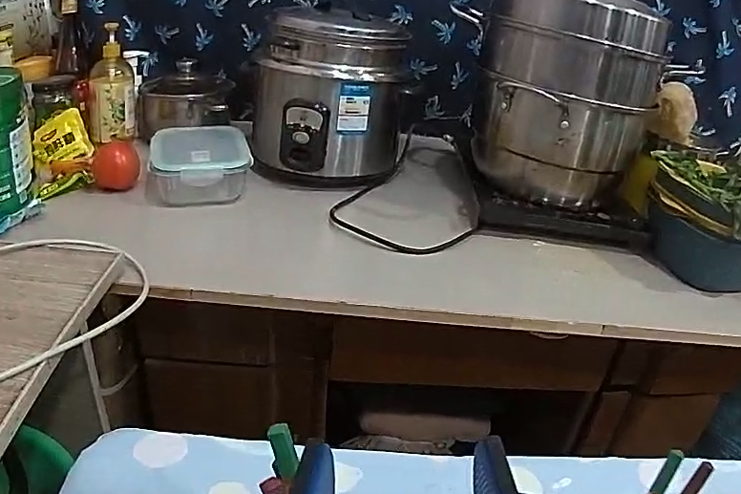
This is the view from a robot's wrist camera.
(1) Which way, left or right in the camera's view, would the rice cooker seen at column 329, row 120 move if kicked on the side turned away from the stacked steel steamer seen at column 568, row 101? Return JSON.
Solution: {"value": "right"}
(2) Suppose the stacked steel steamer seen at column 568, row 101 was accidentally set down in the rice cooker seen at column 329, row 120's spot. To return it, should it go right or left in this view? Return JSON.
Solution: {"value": "right"}
